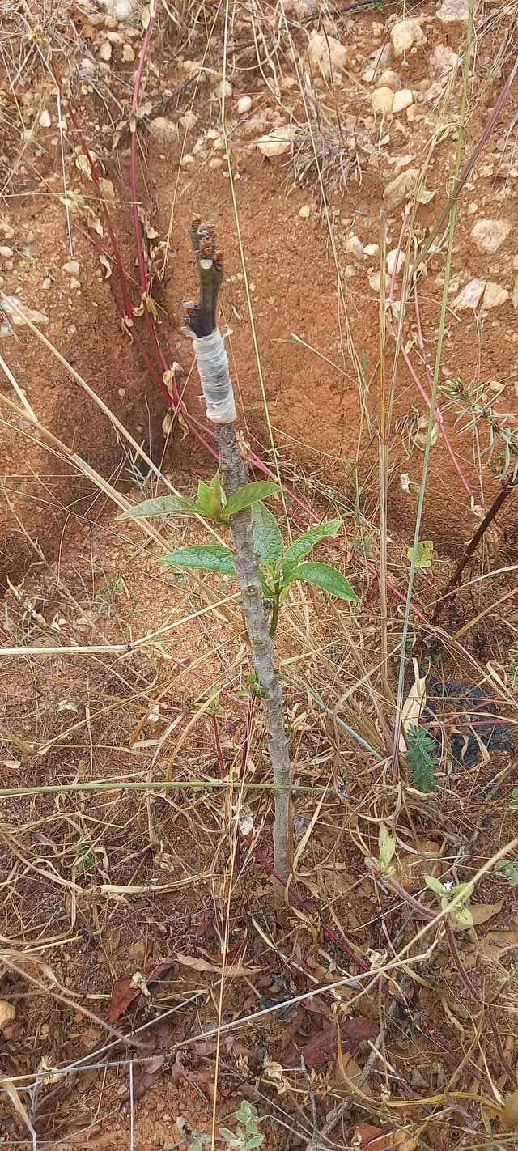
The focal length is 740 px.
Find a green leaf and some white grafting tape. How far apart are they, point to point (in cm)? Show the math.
Green leaf: at (163, 507), depth ≈ 54.5 cm
White grafting tape: at (215, 378), depth ≈ 49.6 cm
Offset in the image plane ≈ 9.3 cm
Depth offset = 54.5 - 49.6 = 4.9 cm
Total distance = √(offset in the image plane² + depth offset²) = √(9.3² + 4.9²) = 10.5 cm
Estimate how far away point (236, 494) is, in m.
0.510
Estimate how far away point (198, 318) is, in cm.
46.2
